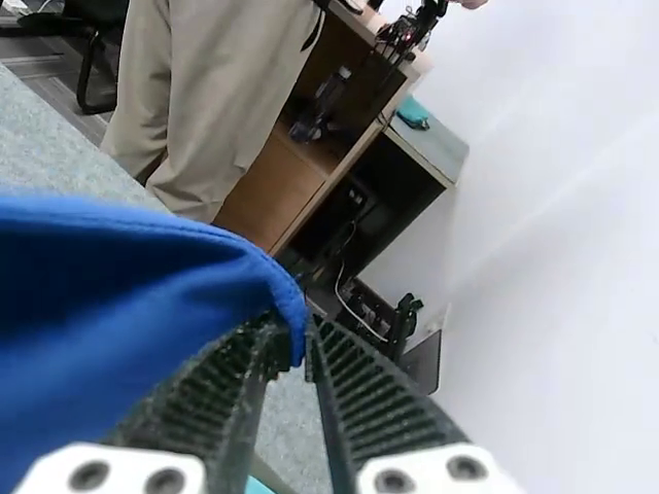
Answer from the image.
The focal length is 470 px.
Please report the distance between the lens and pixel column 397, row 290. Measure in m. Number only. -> 2.07
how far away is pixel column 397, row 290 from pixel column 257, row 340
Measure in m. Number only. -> 1.99
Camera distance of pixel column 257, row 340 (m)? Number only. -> 0.11
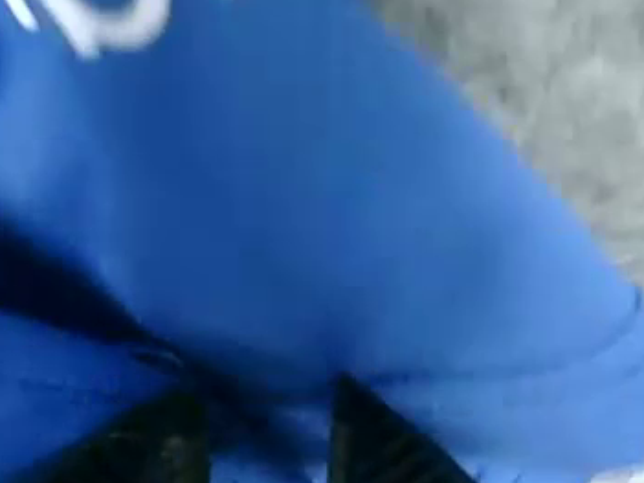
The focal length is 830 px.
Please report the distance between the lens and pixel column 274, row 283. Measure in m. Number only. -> 0.12
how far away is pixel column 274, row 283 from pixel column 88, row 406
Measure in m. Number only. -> 0.03
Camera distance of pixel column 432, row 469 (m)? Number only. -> 0.11
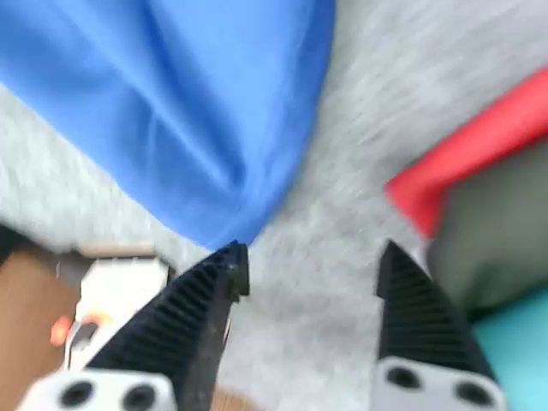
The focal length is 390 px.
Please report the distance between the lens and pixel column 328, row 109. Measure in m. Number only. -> 0.15
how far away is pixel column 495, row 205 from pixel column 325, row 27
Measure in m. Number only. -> 0.08
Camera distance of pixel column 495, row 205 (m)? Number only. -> 0.11
